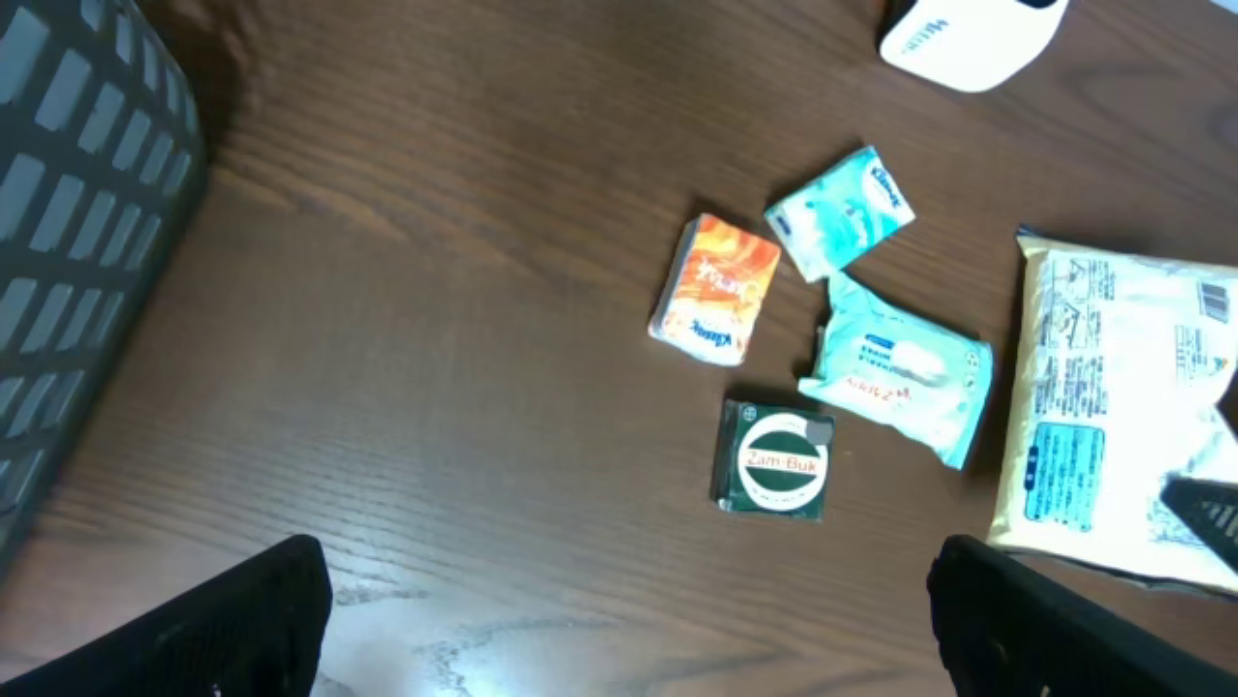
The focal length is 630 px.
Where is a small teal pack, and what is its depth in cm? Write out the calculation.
Position in the image: (832, 221)
Edge pixels: (788, 250), (893, 181)
Size in the image = √((893 − 788)² + (250 − 181)²) = 126 px
Actual size ≈ 7.6 cm
Depth = focal length × actual size ÷ size in the image = 630 × 7.6 ÷ 126 = 38.0 cm
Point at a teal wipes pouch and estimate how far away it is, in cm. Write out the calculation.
Position in the image: (904, 374)
Edge pixels: (820, 334), (981, 411)
Size in the image = √((981 − 820)² + (411 − 334)²) = 178 px
Actual size ≈ 11.1 cm
Depth = focal length × actual size ÷ size in the image = 630 × 11.1 ÷ 178 = 39.3 cm
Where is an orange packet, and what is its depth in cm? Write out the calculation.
Position in the image: (724, 264)
Edge pixels: (691, 356), (738, 229)
Size in the image = √((738 − 691)² + (356 − 229)²) = 135 px
Actual size ≈ 7.6 cm
Depth = focal length × actual size ÷ size in the image = 630 × 7.6 ÷ 135 = 35.5 cm
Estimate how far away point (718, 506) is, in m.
0.377
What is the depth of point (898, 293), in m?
0.408
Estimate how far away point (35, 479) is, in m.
0.284
